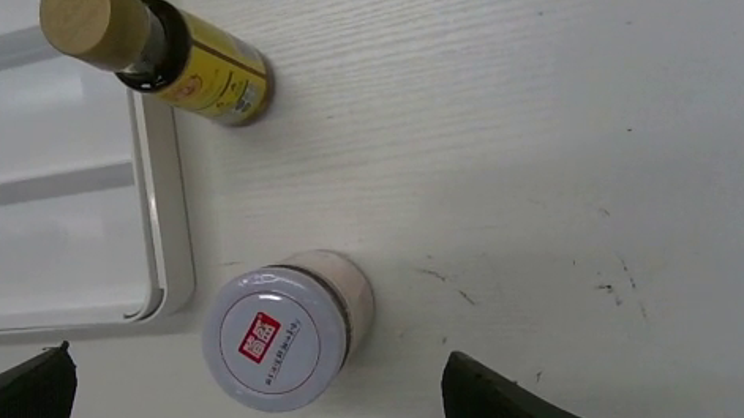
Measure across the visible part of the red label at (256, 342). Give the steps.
Physical size ~ 2.0 cm
Edges: (248, 358), (270, 318)
Apparent size = sqrt((270 - 248)**2 + (358 - 318)**2) = 46 px
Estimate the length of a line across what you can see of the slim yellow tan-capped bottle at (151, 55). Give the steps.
Physical size ~ 3.4 cm
Edges: (135, 88), (176, 8)
Apparent size = sqrt((176 - 135)**2 + (88 - 8)**2) = 90 px
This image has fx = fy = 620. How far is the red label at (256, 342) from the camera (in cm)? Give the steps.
Depth = focal length * physical size / apparent size = 620 * 2.0 / 46 = 27.0 cm
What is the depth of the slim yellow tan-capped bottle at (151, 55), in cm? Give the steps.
Depth = focal length * physical size / apparent size = 620 * 3.4 / 90 = 23.4 cm
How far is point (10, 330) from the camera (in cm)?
36.5
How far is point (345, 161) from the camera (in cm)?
33.1
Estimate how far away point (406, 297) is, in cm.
33.4
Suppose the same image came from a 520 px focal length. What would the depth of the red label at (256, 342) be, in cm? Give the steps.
Depth = focal length * physical size / apparent size = 520 * 2.0 / 46 = 22.6 cm
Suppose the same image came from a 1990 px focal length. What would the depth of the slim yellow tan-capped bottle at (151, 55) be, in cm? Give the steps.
Depth = focal length * physical size / apparent size = 1990 * 3.4 / 90 = 75.2 cm
